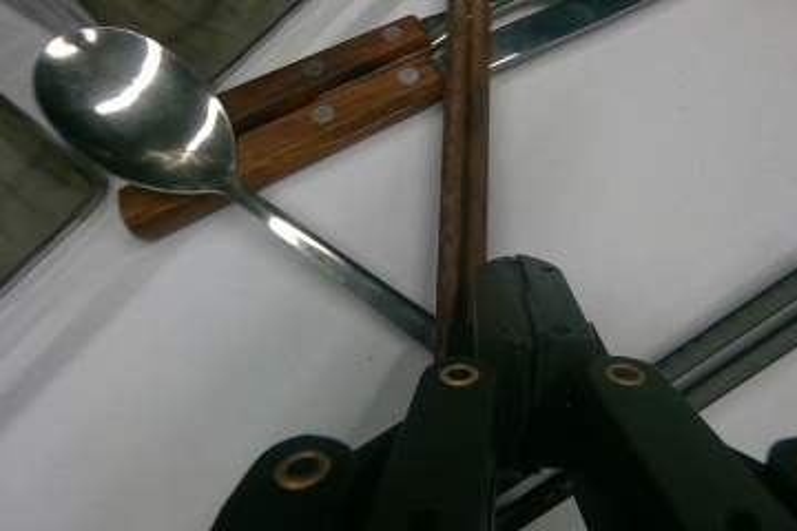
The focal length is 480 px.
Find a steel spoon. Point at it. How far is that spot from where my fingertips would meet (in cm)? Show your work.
Where the fingertips would meet: at (510, 297), depth ≈ 11.4 cm
Steel spoon: at (133, 100), depth ≈ 12.1 cm
Ahead = object depth - fingertip depth = 12.1 - 11.4 = 0.7 cm
Right of the fingertips ≈ -9.4 cm
Down from the fingertips ≈ -4.9 cm
Distance = √(ahead² + right² + down²) = √(0.7² + (-9.4)² + (-4.9)²) = 10.6 cm
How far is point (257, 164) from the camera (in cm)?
13.5
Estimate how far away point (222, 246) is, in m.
0.135
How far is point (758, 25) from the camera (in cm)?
15.7
